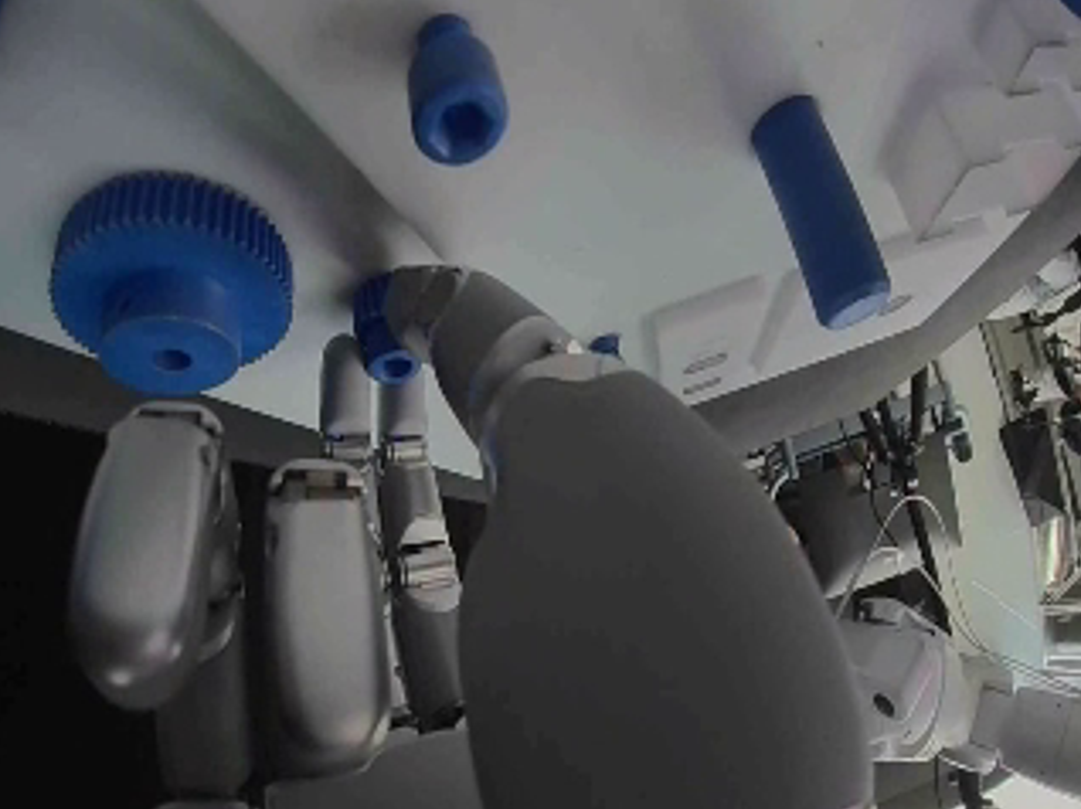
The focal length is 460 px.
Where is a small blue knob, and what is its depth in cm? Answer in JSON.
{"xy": [457, 93], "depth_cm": 4.9}
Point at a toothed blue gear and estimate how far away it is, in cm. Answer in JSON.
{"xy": [178, 287], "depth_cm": 8.0}
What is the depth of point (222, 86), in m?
0.061
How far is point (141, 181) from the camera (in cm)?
6.8
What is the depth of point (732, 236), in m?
0.135
